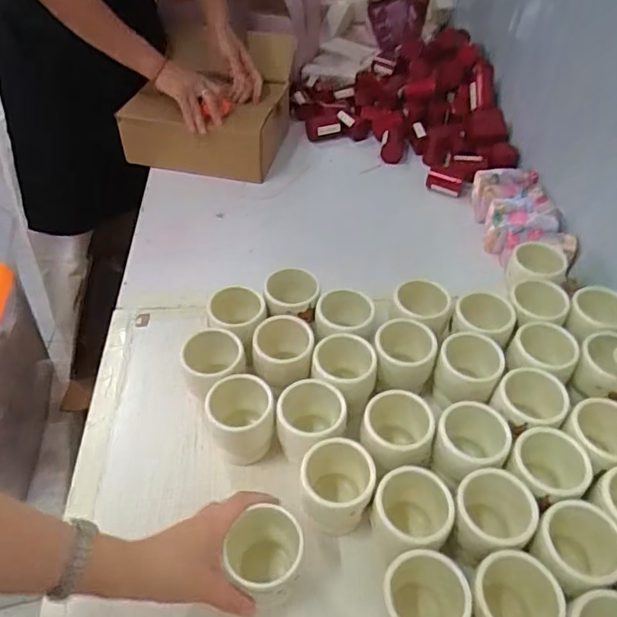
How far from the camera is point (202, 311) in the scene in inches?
31.19

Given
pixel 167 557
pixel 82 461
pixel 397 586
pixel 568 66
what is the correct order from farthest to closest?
pixel 568 66
pixel 82 461
pixel 397 586
pixel 167 557

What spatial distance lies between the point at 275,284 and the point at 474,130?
0.557 metres

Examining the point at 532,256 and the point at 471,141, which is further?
the point at 471,141

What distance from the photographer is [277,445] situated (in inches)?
24.89

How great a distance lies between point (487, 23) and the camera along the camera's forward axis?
1.153 m

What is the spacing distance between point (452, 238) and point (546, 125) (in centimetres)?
24.1

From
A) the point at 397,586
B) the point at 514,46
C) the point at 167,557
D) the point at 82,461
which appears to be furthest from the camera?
the point at 514,46

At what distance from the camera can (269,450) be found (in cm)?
63.3

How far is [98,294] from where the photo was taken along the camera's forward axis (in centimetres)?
136.3

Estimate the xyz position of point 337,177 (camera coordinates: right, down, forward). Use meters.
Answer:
(0.055, -0.251, 1.031)

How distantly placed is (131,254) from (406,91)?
648 mm

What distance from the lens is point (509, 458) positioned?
1.793 ft

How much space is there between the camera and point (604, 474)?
0.540 m

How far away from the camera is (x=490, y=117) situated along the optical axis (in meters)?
1.034

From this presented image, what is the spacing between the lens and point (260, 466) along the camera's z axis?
2.052ft

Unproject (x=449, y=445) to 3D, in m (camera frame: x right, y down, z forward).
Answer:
(0.147, 0.144, 0.565)

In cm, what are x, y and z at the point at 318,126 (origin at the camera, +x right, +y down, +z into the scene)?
(2.0, -36.4, 107.4)

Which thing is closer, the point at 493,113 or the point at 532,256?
the point at 532,256

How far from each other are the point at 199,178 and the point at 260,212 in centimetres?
15.7

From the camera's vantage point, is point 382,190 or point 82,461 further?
point 382,190

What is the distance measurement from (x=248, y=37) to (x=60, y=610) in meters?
1.026

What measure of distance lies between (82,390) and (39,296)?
410 millimetres
